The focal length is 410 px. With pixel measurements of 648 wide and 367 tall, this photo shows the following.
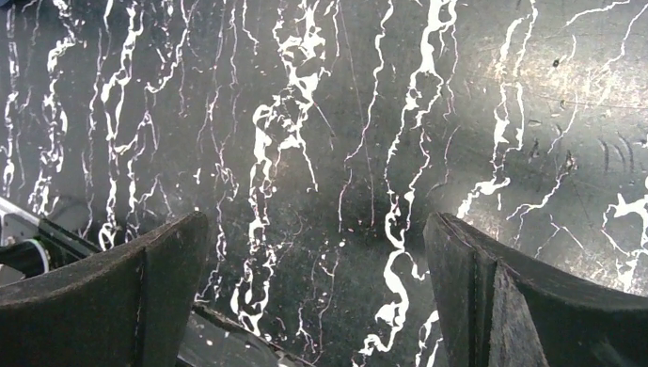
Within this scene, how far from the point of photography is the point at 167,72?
1.337ft

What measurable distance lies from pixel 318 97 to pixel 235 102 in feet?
0.282

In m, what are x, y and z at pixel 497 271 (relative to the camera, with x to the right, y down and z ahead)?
(0.038, 0.019, 0.088)

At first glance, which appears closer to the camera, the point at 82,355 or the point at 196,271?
the point at 82,355

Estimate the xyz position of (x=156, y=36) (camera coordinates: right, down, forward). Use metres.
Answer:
(-0.168, -0.148, 0.409)

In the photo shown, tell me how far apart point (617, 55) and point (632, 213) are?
95mm

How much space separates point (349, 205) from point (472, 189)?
0.318 feet

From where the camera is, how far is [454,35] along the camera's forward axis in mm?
275

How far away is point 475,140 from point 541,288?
217mm

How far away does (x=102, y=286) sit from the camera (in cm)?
8.4

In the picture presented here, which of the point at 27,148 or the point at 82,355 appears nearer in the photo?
the point at 82,355

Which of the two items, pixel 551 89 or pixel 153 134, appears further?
pixel 153 134

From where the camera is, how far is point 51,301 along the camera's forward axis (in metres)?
0.070

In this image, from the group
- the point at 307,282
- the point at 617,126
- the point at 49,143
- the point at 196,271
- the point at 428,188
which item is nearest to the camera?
the point at 196,271

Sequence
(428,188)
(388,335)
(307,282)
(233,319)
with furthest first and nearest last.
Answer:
(233,319)
(307,282)
(388,335)
(428,188)

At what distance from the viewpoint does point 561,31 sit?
0.244 m

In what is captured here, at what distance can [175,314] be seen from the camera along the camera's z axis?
4.78 inches

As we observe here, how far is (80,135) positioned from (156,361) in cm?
46.1

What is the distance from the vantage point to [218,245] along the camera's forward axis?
403 millimetres

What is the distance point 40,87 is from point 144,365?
0.542m

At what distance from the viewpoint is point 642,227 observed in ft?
0.778

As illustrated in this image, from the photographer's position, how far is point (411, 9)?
0.286m

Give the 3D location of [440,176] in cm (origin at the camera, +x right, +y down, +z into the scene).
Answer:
(8.4, -0.5, 29.2)
